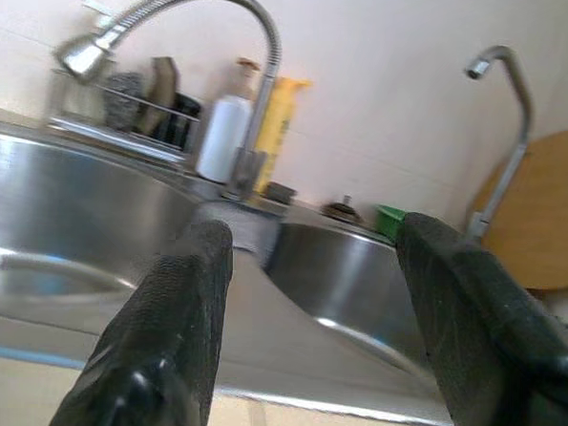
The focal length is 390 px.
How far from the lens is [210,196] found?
0.525 meters

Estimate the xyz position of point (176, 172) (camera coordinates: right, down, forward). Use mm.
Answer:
(-157, -59, 563)

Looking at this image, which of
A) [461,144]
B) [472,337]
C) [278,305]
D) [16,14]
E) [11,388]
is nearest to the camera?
[472,337]

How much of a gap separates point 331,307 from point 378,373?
0.367 meters

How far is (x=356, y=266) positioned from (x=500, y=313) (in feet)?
1.844

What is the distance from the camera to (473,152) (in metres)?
0.761

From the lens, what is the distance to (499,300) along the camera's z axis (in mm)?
61

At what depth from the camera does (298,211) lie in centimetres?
61.4

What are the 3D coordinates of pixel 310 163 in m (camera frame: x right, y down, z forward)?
(0.046, -0.086, 0.674)

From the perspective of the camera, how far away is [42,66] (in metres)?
0.553

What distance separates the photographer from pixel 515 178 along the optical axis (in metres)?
0.722

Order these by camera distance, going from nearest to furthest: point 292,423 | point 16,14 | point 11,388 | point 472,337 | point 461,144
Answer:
point 472,337 < point 11,388 < point 292,423 < point 16,14 < point 461,144

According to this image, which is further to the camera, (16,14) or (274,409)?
(16,14)

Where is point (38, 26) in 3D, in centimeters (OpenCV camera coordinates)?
(-34.6, -26.3, 53.8)

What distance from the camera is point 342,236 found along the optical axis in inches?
23.80

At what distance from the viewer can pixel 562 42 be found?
76.5 centimetres

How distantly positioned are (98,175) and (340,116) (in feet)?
1.288

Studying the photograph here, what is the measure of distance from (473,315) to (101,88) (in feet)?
1.879

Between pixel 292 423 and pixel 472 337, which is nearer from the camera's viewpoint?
pixel 472 337

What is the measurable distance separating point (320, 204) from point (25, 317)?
555 millimetres

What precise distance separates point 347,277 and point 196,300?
565 millimetres

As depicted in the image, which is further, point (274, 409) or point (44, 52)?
point (44, 52)

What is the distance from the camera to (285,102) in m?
0.597
